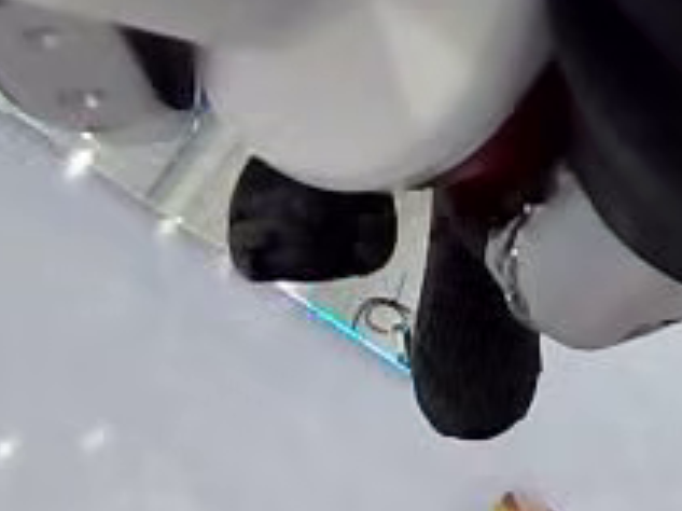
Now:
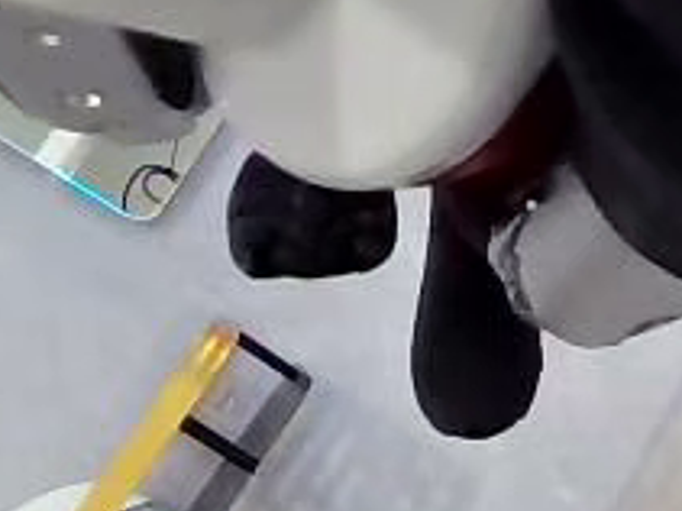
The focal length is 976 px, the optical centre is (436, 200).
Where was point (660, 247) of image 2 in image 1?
on the gripper
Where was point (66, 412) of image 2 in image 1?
out of view
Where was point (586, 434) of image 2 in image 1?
out of view
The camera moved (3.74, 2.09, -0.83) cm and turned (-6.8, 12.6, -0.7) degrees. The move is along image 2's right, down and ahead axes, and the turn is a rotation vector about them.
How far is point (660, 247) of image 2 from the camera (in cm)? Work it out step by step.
In image 1: it moves with the camera, so can't triangulate
Depth ~ 8.9 cm
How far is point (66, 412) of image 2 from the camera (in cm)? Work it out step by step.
In image 1: out of view, so can't triangulate
Depth ~ 45.1 cm
